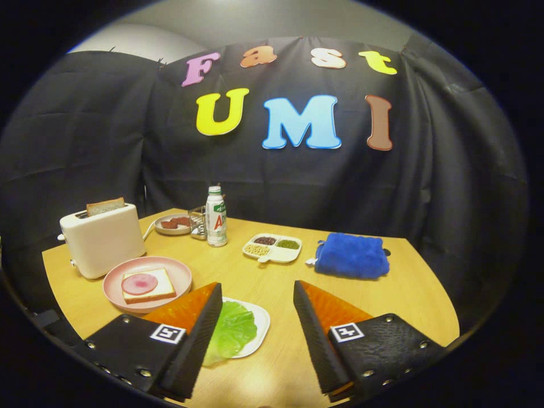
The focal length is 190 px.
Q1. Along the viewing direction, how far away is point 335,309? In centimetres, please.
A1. 8.6 cm.

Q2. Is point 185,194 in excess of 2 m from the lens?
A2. No.

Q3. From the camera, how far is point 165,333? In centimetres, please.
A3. 4.9 cm.

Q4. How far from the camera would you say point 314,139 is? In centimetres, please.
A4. 66.1 cm.

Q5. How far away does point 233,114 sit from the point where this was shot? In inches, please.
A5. 27.8 in.

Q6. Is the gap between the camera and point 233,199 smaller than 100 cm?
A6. Yes.

